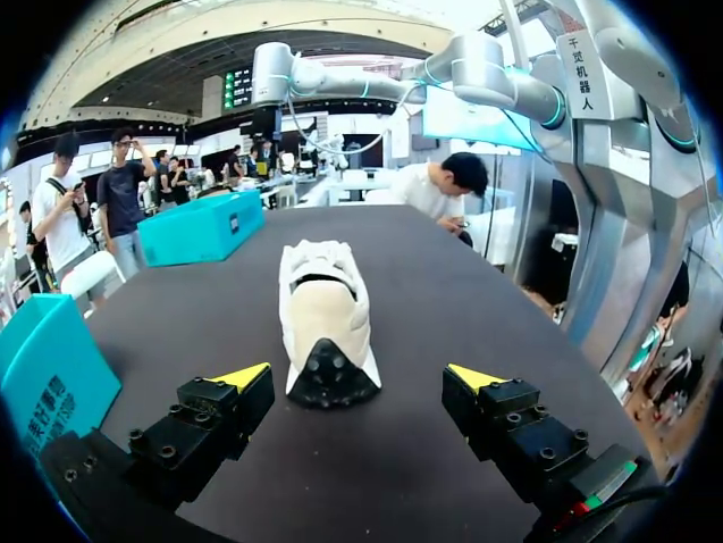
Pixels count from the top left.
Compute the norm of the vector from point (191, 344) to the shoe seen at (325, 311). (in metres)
0.244 m.
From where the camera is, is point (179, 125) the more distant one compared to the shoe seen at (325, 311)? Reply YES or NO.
YES.
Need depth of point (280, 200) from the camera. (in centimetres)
255.4 cm.
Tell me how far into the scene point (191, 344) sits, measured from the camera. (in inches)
10.4 in.
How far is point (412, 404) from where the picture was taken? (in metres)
0.204 m.
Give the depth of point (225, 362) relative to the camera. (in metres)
0.245 m.
